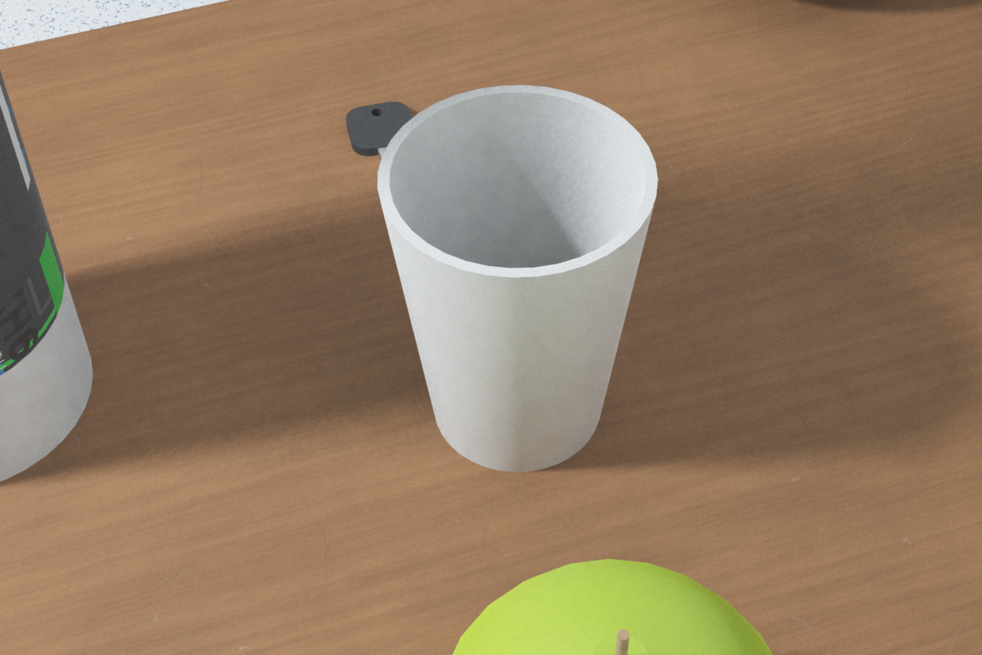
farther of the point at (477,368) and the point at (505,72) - the point at (505,72)
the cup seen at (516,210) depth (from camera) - 0.442 m
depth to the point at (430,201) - 0.425 m
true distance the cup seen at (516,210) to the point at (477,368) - 0.057 m
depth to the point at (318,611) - 0.418 m
